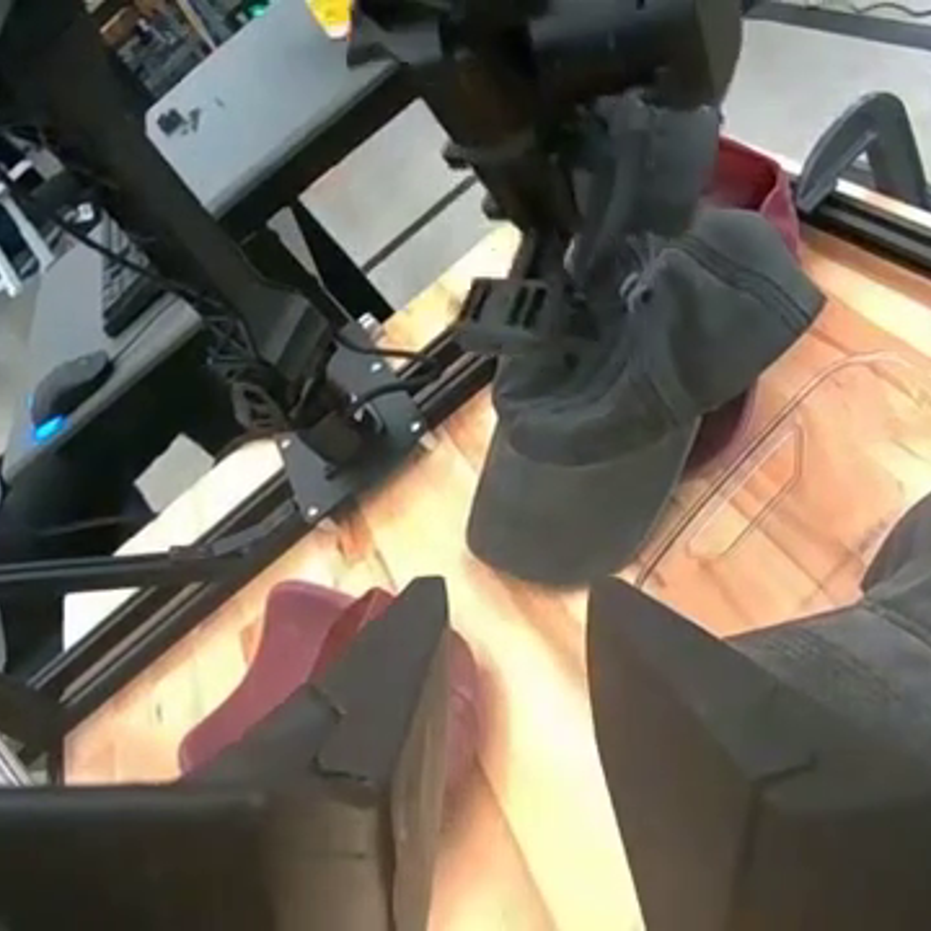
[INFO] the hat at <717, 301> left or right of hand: Right
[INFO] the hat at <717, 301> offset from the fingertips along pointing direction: 35.4 centimetres
